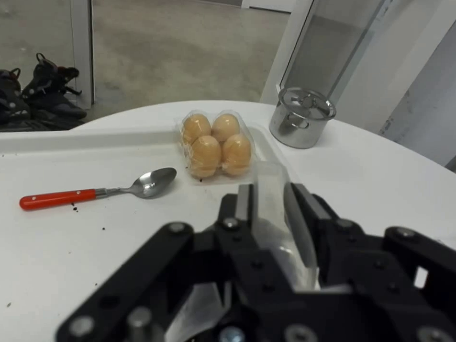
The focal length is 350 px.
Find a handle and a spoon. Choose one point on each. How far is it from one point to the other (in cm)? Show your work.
Handle: pixel (58, 199), depth ≈ 42.4 cm
Spoon: pixel (149, 185), depth ≈ 45.8 cm
Difference in the image plane ≈ 10.6 cm
Depth difference = 45.8 - 42.4 = 3.4 cm
Straight-line distance = sqrt(difference in the image plane^2 + depth difference^2) = sqrt(10.6^2 + 3.4^2) = 11.1 cm
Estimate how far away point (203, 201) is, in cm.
47.1
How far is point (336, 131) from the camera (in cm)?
66.1
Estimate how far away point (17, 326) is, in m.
0.33
